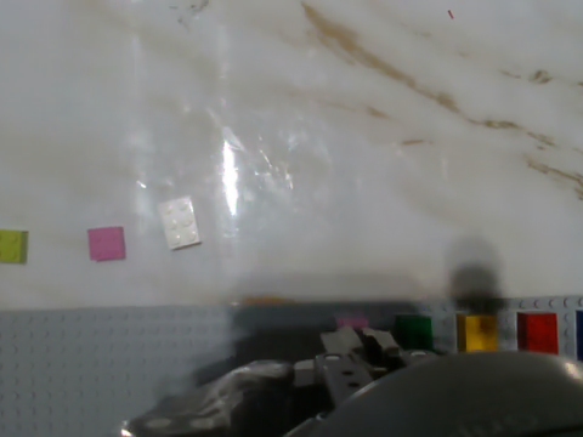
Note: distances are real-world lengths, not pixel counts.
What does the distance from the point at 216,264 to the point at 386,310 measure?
0.092 m

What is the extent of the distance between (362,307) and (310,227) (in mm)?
50

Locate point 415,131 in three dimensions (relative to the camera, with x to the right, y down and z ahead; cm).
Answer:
(6.6, -4.6, 29.6)

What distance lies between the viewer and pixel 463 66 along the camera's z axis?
0.980 ft

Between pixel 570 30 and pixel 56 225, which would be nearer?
pixel 56 225

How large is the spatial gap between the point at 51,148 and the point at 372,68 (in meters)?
0.172

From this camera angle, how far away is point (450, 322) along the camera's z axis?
29.2 cm

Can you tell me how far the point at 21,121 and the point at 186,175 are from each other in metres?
0.088

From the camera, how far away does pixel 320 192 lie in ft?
0.953

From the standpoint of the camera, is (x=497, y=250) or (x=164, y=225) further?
(x=497, y=250)

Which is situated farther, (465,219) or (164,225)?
(465,219)

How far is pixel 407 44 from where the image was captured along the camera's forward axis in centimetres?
29.6

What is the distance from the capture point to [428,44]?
29.7 centimetres

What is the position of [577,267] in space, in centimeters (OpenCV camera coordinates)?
(15.2, 2.6, 30.2)

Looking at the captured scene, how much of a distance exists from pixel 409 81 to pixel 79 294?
0.673 ft

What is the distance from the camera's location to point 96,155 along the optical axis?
0.918ft

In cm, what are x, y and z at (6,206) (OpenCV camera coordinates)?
(-14.6, -0.6, 27.5)

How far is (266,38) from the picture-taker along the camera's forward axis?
28.9 cm

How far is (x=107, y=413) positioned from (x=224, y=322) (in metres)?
0.075

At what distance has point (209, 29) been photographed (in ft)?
0.940

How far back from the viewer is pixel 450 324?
0.959 feet
